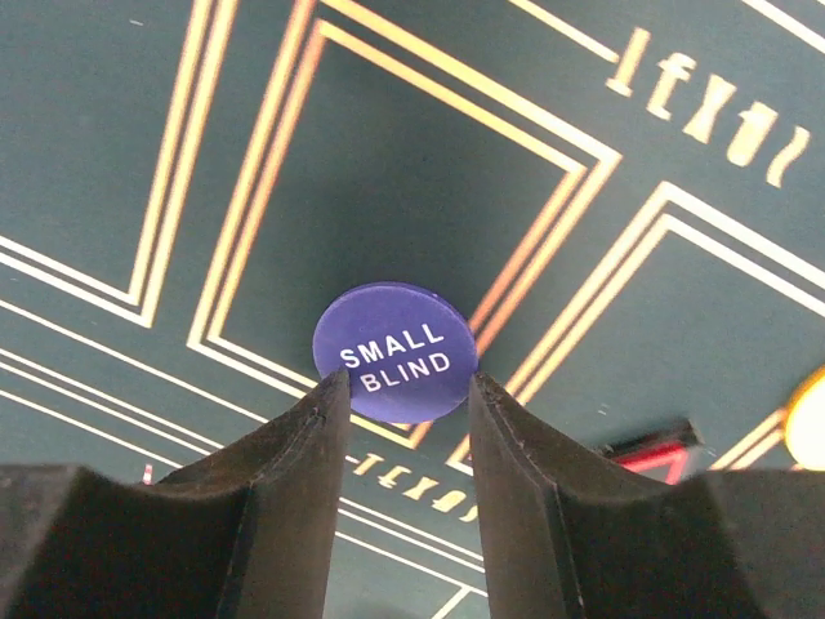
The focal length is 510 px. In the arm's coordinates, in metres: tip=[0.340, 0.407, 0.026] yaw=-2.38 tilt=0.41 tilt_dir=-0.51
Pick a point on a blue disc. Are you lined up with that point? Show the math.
Blue disc: at (405, 344)
Where the gripper would land: (408, 381)
Gap right in the image ≈ 0.000 m
Gap up in the image ≈ 0.013 m
Image right, in the arm's axes = (cos(yaw), sin(yaw)) = (cos(-2.38), sin(-2.38)) = (-0.724, -0.690)
Image up, in the arm's axes = (-sin(yaw), cos(yaw)) = (0.690, -0.724)
Move = gap right × image right + gap up × image up = 0.000 × (-0.724, -0.690) + 0.013 × (0.690, -0.724) = (0.009, -0.009) m
New position = tip + move = (0.340, 0.407) + (0.009, -0.009) = (0.349, 0.398) m
Distance to move = √(0.009² + (-0.009)²) = 0.013 m
Lined up (within 0.02 m)? 0.013 < 0.02, so yes
